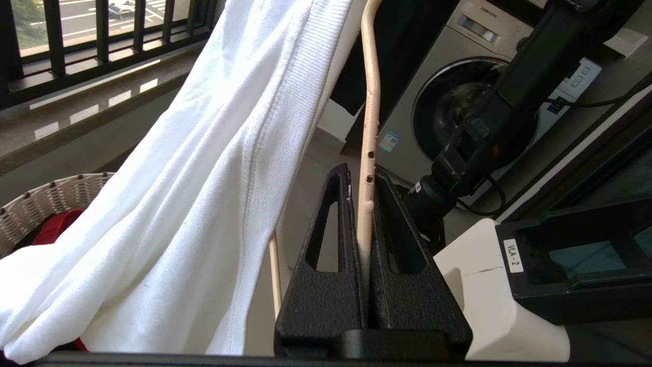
**Question:** Tell me the distance between the camera and the spot at pixel <417, 193>. Report lengths in millimeters.
**Answer:** 673

